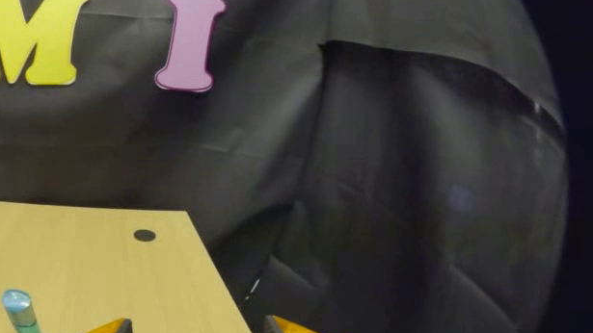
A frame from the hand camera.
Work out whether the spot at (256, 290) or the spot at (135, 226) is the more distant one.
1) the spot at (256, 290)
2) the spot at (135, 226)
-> 1
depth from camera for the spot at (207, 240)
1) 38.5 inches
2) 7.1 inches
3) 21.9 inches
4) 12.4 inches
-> 1
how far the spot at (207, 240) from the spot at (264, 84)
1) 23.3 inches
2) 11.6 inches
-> 1
